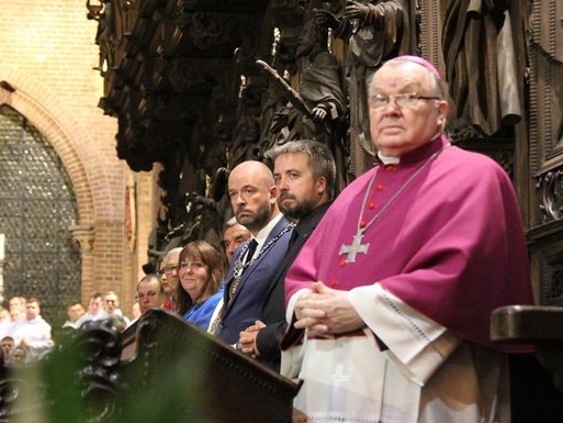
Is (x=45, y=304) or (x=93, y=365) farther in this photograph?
(x=45, y=304)

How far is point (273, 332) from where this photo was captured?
458 cm

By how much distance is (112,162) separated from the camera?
25.0m

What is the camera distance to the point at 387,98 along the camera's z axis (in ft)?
12.6

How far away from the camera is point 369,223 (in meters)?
3.95

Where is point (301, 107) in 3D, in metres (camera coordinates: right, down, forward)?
(0.13, -0.67, 8.41)

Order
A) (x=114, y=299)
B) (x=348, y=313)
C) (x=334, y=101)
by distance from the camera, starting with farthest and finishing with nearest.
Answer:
(x=114, y=299), (x=334, y=101), (x=348, y=313)

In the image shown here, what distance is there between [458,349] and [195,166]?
42.0 feet

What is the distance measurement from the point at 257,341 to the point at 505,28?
6.07ft

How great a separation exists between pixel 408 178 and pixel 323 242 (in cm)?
37

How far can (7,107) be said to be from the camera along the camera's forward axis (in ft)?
82.1

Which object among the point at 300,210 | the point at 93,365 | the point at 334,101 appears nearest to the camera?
the point at 93,365

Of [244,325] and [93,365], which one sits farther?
[244,325]

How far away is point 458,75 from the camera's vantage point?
18.4 feet

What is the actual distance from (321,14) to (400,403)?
463cm

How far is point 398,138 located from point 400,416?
0.82 meters

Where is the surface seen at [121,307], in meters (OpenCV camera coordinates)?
(-2.97, 1.77, 24.24)

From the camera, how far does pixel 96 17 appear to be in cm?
1804

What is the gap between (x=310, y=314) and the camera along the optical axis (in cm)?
373

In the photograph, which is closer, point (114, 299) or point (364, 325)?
point (364, 325)

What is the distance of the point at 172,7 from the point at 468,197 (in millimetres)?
9656

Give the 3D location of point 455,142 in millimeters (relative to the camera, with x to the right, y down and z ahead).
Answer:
(745, -295, 5588)

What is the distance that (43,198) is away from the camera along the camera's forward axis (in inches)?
981
